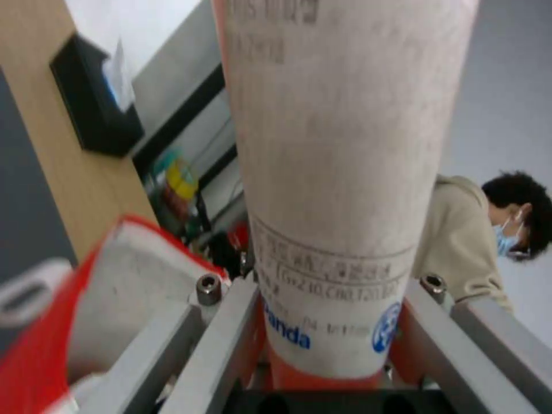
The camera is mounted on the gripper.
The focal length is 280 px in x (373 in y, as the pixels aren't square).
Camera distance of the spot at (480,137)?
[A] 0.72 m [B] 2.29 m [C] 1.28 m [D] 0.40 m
[B]
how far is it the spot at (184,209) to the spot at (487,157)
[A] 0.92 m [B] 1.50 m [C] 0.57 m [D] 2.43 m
[D]
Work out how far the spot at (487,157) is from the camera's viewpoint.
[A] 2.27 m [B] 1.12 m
[A]
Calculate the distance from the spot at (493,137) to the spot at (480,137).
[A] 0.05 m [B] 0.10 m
[B]
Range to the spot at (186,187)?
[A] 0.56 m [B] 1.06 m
[B]
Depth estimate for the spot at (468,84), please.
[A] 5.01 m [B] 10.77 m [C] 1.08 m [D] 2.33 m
[D]
